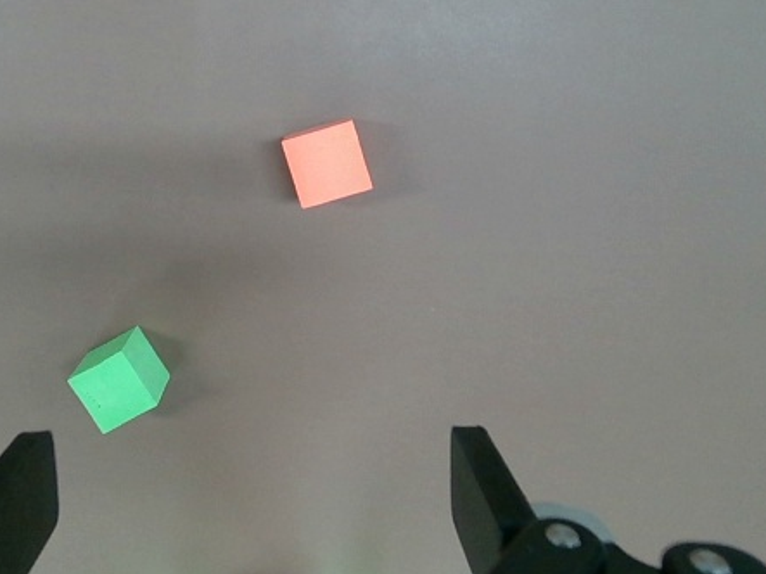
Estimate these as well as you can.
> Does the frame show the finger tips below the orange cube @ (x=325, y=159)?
yes
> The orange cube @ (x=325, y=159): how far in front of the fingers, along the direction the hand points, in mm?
402 millimeters
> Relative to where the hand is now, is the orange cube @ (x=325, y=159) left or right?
right
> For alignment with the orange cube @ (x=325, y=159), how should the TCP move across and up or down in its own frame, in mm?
38 millimeters to the right and 44 millimeters up
